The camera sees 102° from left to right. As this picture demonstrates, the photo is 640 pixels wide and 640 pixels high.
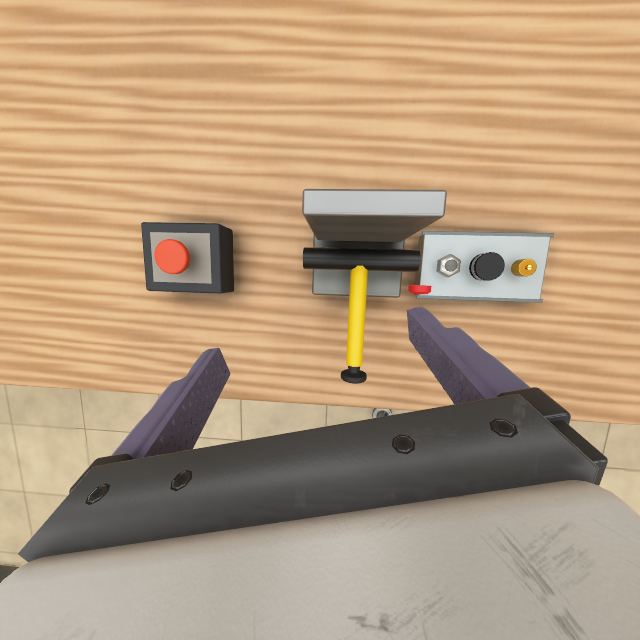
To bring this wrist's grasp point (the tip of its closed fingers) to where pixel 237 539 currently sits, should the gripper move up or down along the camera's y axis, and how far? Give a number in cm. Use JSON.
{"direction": "down", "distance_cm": 2.4}

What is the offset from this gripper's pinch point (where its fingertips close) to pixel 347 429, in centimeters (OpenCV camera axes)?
(1.0, 1.2, -9.1)

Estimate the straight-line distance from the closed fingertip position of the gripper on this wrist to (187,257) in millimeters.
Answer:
323

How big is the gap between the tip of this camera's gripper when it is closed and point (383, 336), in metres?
0.333

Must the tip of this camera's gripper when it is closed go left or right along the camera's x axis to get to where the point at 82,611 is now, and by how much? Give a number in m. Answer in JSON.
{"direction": "left", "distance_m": 0.033}

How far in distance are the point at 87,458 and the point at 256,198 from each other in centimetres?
188.3

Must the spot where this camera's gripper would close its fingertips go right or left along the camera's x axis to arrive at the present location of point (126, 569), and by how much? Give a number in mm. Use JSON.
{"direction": "left", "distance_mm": 30}

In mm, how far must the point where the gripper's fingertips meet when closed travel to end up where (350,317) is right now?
188

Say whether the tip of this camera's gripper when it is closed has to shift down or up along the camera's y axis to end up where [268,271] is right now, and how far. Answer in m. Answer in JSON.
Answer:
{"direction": "up", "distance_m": 0.101}

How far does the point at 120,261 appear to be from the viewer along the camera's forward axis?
1.563 feet

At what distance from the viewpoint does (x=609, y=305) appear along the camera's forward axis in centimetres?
42.7

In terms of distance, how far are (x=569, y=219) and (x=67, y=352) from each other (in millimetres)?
942

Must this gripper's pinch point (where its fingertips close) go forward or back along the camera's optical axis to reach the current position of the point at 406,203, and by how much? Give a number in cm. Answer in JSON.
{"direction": "forward", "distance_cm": 6.0}

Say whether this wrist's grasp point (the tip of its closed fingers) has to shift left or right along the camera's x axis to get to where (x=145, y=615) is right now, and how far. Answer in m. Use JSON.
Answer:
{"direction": "left", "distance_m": 0.022}

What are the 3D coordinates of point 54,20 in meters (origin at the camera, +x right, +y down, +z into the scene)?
(-0.435, -0.490, 0.419)

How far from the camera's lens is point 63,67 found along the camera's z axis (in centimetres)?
43.0

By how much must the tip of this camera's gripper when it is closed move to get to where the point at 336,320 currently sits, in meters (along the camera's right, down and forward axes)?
(0.033, -0.013, 0.313)

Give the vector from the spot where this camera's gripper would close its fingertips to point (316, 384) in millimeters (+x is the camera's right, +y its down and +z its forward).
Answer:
(-3, 109, 335)

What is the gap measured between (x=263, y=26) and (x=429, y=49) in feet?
0.849

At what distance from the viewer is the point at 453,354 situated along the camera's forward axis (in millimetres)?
99
